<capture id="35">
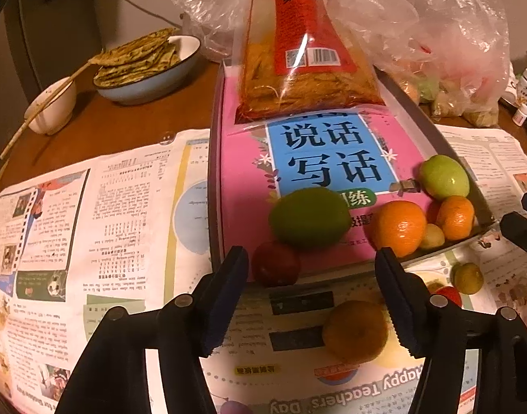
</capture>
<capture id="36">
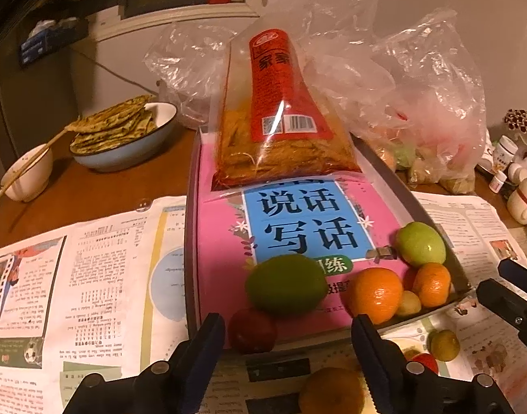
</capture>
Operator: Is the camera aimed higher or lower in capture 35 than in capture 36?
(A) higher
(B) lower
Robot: (B)
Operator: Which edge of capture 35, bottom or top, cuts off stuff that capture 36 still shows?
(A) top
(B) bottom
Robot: (A)
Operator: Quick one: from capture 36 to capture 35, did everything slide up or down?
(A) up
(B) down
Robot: (A)
